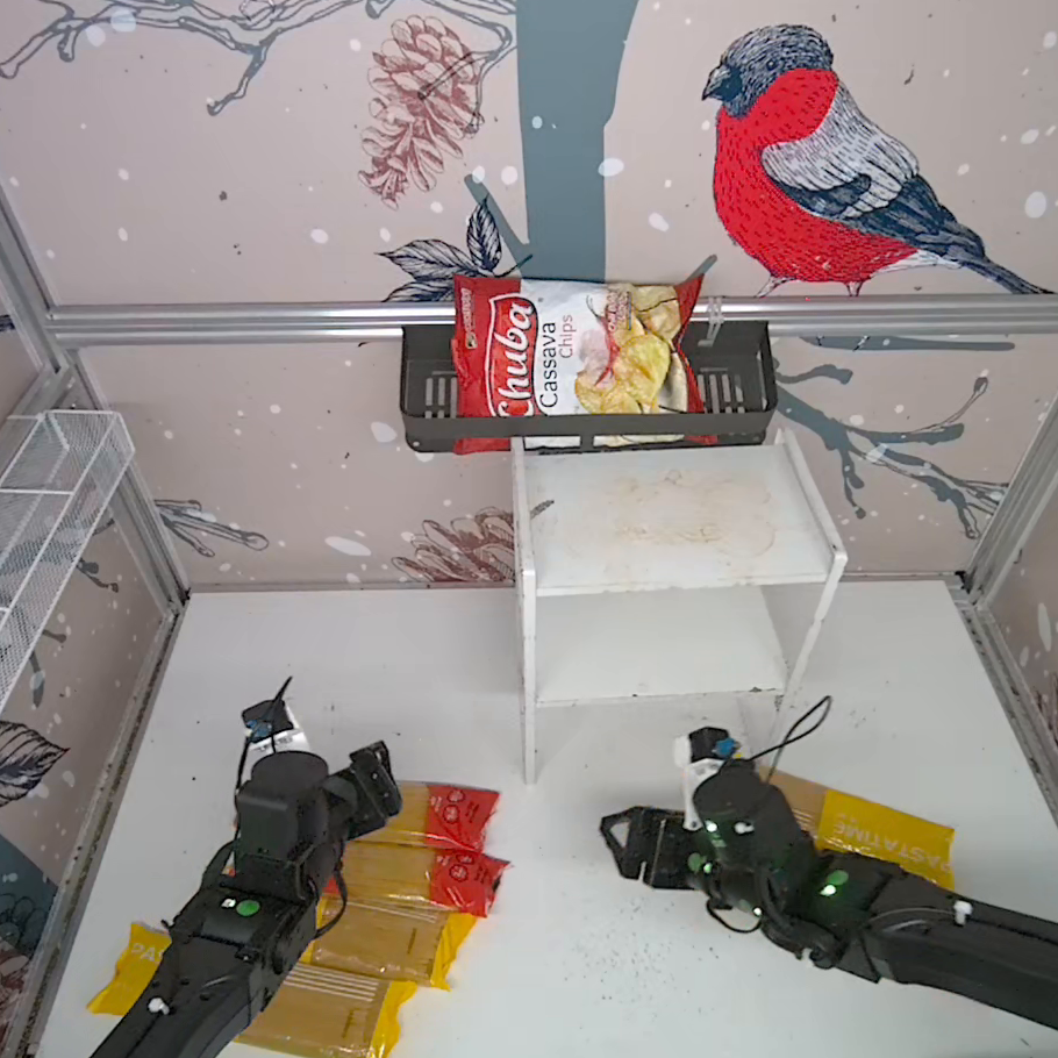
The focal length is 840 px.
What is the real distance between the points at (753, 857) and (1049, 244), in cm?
76.1
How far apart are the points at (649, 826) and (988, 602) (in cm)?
80.5
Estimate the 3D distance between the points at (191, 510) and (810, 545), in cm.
84.0
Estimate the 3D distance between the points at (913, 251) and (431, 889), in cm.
86.7
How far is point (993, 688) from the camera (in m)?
1.128
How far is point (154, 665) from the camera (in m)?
1.210
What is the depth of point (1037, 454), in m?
1.102
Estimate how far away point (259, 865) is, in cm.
62.7
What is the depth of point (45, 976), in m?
0.926
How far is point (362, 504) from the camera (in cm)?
118.6
